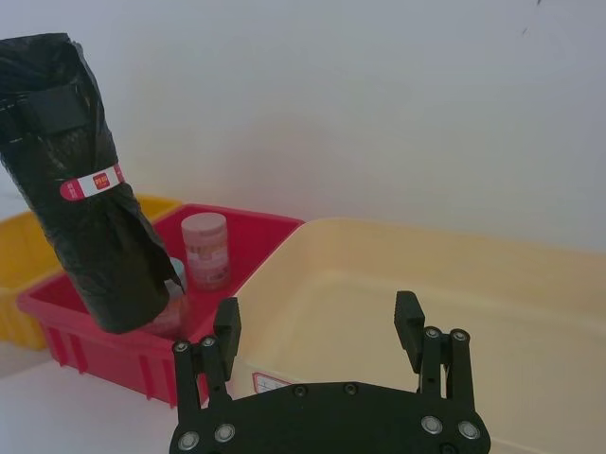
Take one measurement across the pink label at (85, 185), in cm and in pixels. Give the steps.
Real size: about 2.9 cm
Edge pixels: (60, 194), (121, 174)
Apparent size = sqrt((121 - 60)^2 + (194 - 174)^2) = 64 px
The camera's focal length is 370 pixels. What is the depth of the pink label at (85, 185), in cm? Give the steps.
Depth = focal length * real size / apparent size = 370 * 2.9 / 64 = 16.8 cm
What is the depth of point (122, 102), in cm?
54.2
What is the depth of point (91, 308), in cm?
21.3
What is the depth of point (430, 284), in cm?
42.1
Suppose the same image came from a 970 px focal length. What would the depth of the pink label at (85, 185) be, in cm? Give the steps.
Depth = focal length * real size / apparent size = 970 * 2.9 / 64 = 44.0 cm
